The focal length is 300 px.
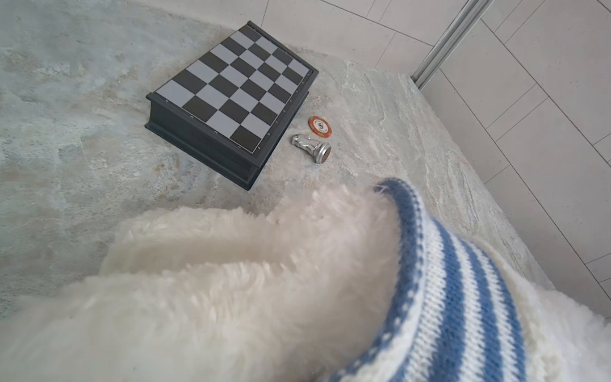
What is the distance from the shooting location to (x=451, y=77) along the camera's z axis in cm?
79.0

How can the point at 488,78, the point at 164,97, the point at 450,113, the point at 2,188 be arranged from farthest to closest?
the point at 450,113 → the point at 488,78 → the point at 164,97 → the point at 2,188

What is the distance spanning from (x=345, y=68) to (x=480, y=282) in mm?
626

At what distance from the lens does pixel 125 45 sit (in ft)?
1.31

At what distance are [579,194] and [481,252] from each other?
673mm

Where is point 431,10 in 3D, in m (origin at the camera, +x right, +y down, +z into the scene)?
(0.280, -0.367, 0.706)

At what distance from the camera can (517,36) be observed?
0.67 meters

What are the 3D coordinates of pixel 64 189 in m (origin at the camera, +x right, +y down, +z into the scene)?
(-0.205, 0.000, 0.264)

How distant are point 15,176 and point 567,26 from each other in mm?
864

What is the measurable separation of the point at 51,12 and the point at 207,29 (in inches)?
7.41

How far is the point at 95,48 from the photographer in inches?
14.72

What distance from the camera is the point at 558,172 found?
0.61 metres

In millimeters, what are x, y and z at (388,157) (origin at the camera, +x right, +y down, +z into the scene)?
(147, -51, 537)

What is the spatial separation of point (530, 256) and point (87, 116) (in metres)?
0.75

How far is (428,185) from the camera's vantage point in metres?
0.55

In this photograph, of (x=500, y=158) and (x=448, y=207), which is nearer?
(x=448, y=207)

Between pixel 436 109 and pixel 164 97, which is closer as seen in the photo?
pixel 164 97

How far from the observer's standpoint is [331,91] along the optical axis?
1.875ft

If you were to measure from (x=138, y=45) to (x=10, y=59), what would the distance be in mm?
129

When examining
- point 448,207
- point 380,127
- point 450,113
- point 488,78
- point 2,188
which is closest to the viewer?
point 2,188

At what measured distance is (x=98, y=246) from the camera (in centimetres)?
24.8

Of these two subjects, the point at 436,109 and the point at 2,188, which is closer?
the point at 2,188

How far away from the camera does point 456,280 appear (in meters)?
0.09
